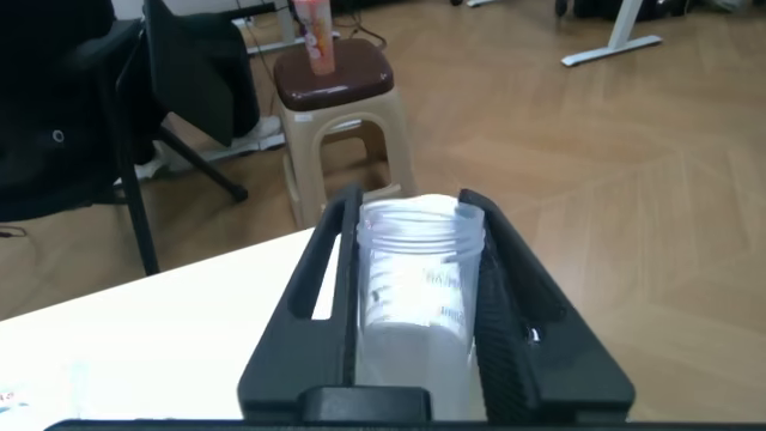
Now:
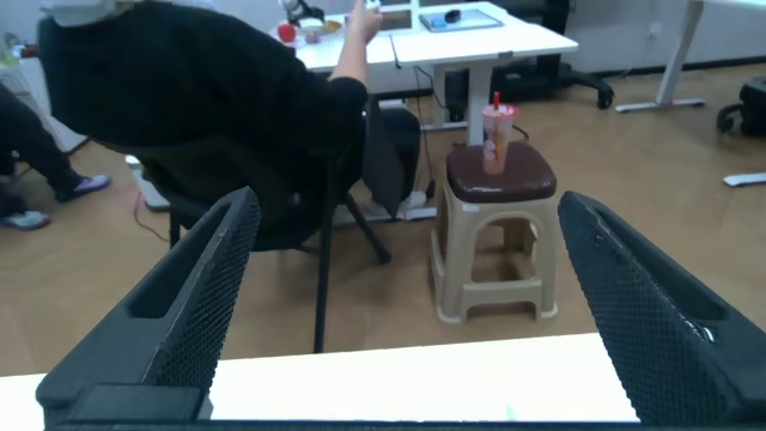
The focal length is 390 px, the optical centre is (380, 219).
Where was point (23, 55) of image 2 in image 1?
out of view
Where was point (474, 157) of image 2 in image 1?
[301, 60]
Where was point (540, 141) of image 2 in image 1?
[397, 45]
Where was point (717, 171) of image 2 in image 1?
[556, 54]
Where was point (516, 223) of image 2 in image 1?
[372, 131]
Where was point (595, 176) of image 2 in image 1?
[452, 74]
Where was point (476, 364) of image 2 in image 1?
[179, 296]
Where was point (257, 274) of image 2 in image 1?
[88, 245]
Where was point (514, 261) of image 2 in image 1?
[378, 171]
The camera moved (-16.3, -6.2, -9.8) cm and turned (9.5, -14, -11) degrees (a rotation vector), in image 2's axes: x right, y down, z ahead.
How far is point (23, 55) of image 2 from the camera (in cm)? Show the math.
Match in image 1: out of view, so can't triangulate
Depth ≈ 245.6 cm
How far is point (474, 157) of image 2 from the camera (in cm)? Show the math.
Match in image 1: (301, 60)
Lens distortion: small
Corrected for the turn = (301, 60) rotated by (-9.5, 14, 11) degrees = (422, 130)
Shift in x = 422 - 474 = -52 px
Pixels from centre = 422 - 380 = 42 px
Depth = (focal length · move right - pixels from centre · move ahead) / shift = (390 · (-16.3) - 42 · (-9.8)) / (-52) = (-6357 - (-411.6)) / (-52) = -5945.4 / (-52) = 114.3 cm
